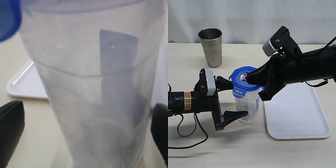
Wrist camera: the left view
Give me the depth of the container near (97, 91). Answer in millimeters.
I'd estimate 238 millimeters.
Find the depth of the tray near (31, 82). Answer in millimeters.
Its depth is about 289 millimeters.
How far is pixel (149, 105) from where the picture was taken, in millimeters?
215 millimeters or so.
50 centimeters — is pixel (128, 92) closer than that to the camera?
yes
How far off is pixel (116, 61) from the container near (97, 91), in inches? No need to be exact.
Looks like 3 inches.
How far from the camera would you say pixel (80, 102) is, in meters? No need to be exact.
Maybe 0.23 meters.
